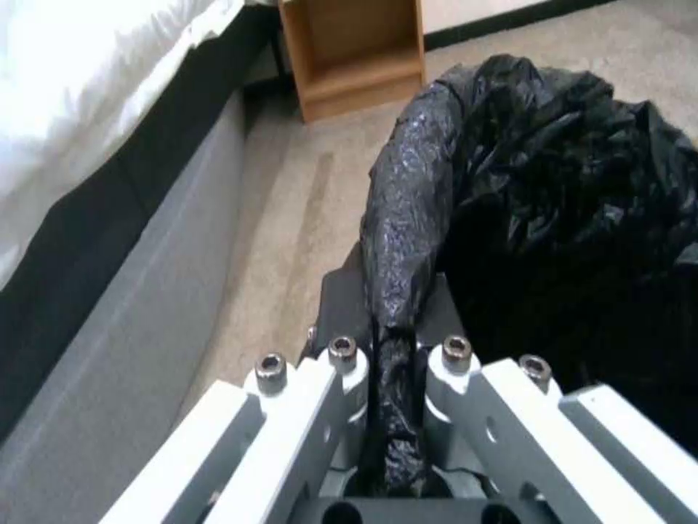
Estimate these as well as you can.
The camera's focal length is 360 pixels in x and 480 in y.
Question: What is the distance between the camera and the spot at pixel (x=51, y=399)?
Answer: Roughly 359 mm.

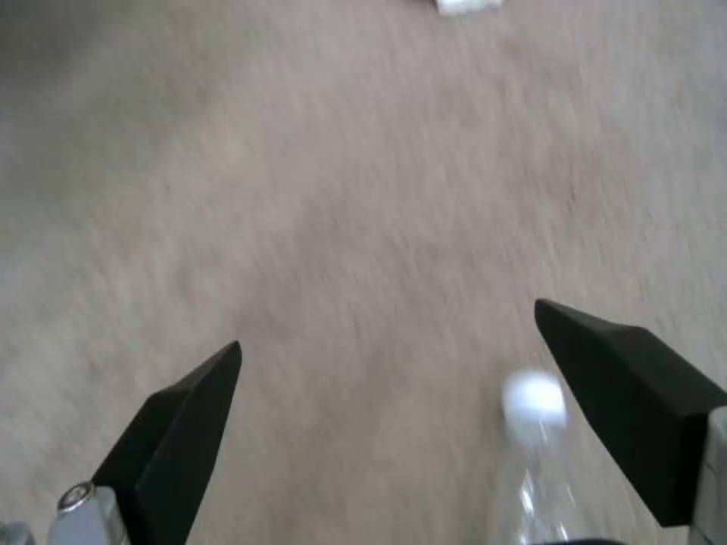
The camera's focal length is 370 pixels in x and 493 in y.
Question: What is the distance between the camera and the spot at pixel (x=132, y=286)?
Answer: Roughly 246 mm.

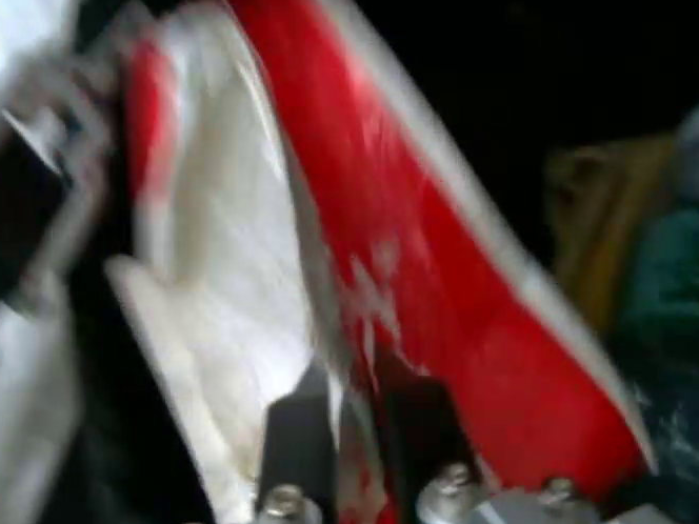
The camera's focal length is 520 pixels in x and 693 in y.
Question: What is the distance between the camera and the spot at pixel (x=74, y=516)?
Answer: Roughly 551 mm.

